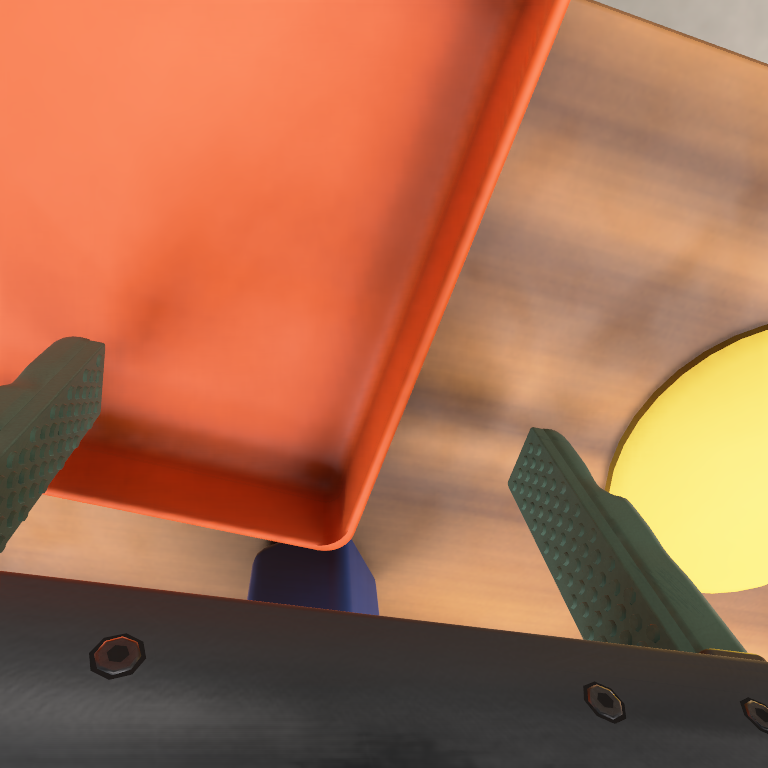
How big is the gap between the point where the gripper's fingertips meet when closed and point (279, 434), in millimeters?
26

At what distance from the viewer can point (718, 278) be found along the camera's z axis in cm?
16.7

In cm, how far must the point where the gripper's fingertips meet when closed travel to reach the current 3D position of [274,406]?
2.3

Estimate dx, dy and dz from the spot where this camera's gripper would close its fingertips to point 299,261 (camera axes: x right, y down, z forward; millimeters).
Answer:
(-7, -41, -2)

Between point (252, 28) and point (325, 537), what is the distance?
12.6 centimetres

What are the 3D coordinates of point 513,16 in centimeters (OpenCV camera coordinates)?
(2.9, -8.2, 12.8)

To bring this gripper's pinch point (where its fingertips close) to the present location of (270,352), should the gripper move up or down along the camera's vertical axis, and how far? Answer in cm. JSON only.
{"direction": "up", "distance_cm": 1.8}

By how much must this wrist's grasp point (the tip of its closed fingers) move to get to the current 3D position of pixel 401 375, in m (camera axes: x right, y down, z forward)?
(0.020, -0.012, -0.009)

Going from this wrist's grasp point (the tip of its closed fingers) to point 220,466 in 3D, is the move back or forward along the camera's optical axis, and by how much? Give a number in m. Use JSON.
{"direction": "forward", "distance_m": 0.020}

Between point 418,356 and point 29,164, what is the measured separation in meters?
0.10

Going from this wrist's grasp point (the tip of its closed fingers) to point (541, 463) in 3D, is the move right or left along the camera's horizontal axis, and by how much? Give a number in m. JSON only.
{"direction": "right", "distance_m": 0.056}

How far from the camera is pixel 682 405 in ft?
0.58

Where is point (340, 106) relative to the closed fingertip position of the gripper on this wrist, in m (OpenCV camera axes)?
(0.005, -0.075, -0.017)

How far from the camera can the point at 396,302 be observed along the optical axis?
156 mm

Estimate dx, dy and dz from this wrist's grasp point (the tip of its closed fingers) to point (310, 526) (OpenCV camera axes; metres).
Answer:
(-0.005, 0.031, 0.011)

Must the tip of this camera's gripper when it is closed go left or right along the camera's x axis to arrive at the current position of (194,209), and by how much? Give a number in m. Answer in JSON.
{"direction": "left", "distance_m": 0.031}

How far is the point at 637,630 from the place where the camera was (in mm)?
103

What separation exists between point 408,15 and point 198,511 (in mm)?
131

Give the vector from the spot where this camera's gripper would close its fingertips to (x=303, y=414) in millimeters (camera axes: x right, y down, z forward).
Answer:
(-8, 0, 17)

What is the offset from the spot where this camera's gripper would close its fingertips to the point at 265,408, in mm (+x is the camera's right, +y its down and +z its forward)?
(-19, -2, 15)
